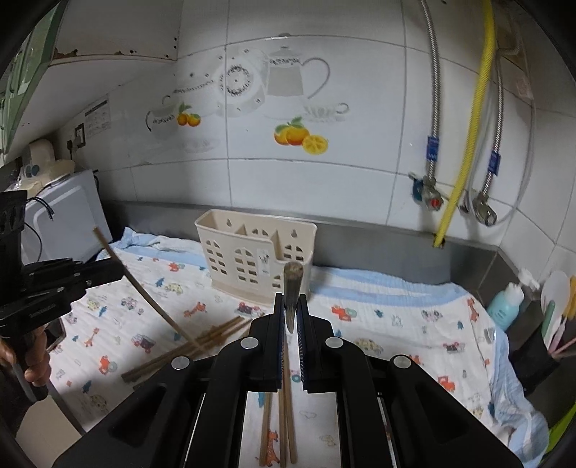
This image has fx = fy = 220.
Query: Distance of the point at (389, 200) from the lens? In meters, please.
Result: The camera is 0.388 meters from the point at (389, 200).
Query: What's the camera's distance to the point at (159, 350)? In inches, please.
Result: Depth: 11.3 inches.
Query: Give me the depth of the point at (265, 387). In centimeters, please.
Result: It's 6.1 centimeters away.
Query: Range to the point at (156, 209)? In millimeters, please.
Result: 497 millimeters.
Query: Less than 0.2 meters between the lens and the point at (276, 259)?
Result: No.
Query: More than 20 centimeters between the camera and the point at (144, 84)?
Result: Yes.
